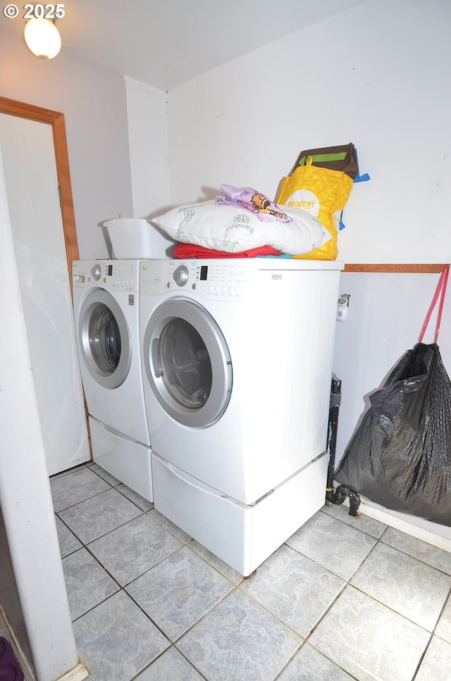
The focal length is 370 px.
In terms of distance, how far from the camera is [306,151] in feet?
5.57

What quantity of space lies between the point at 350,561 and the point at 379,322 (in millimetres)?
997

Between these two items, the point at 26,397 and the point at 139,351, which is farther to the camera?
the point at 139,351

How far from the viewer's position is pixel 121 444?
190 cm

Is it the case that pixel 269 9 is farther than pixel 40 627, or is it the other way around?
pixel 269 9

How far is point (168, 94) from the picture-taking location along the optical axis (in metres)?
2.34

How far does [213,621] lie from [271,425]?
68 cm

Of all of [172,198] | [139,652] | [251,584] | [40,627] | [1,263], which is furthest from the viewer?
[172,198]

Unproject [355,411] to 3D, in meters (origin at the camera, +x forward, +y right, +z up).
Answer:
(1.74, 0.61, -0.34)

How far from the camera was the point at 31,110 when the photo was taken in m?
1.81

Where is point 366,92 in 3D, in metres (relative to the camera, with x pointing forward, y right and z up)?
(1.50, 0.57, 1.01)

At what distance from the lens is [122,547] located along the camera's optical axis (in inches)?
61.8

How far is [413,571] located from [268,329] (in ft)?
3.73

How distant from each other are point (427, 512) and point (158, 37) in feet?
7.80

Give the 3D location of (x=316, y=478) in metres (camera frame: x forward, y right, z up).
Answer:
(1.70, 0.42, -0.64)

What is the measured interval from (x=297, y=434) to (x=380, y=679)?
2.50 feet

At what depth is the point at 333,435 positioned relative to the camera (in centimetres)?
177

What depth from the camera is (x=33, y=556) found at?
932mm

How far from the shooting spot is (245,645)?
118 cm

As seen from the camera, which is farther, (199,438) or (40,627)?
(199,438)

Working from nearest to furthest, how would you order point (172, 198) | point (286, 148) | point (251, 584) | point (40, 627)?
point (40, 627) < point (251, 584) < point (286, 148) < point (172, 198)

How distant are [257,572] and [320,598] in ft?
0.81

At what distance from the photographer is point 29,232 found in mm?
1901
